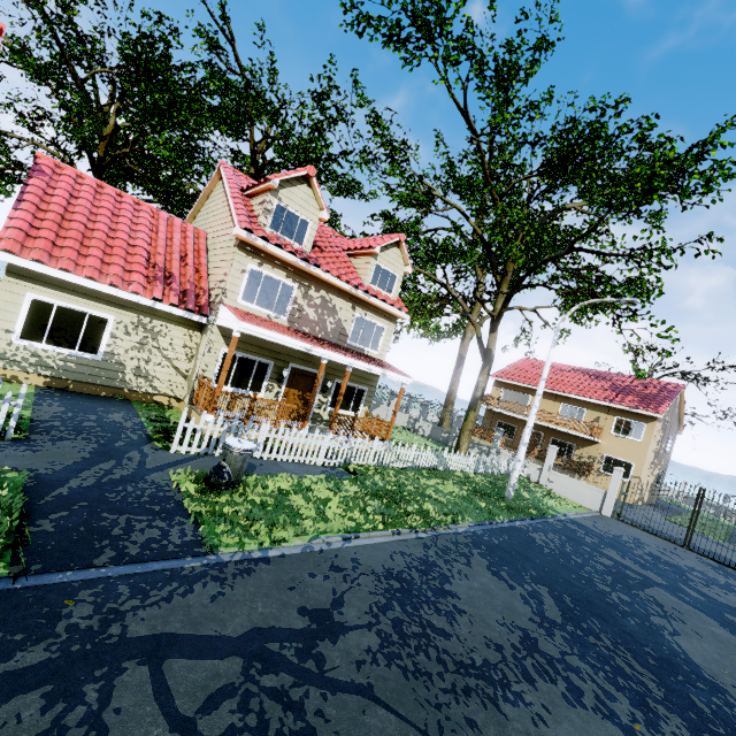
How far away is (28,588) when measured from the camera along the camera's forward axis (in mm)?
3984

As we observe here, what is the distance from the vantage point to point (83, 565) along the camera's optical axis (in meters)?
4.53

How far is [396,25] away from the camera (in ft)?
46.2

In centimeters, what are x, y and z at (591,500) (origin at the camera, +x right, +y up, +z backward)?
(1181, -702, -1944)

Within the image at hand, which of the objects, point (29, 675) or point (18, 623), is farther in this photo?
point (18, 623)

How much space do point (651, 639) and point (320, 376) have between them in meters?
10.5

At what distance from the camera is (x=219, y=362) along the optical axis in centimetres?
1247

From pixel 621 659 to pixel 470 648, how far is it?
299 centimetres

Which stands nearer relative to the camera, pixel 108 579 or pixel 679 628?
pixel 108 579

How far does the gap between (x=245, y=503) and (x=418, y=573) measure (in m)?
3.56

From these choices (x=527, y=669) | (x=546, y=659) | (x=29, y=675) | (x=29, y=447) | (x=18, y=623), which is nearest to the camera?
(x=29, y=675)

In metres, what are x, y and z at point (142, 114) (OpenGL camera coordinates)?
(-10.96, 12.30, -17.84)

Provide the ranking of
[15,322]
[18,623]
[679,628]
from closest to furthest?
[18,623] < [679,628] < [15,322]

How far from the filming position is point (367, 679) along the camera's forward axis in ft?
13.5

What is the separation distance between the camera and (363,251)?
1608cm

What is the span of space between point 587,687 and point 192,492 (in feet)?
23.0

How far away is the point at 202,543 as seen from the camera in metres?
5.70

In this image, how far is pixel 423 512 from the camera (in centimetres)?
1012

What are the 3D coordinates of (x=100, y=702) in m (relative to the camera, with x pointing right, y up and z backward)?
(-2.23, -2.78, -3.06)

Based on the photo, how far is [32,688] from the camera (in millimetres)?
3014

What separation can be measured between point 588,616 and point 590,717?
3.07m

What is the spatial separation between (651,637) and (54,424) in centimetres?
1307
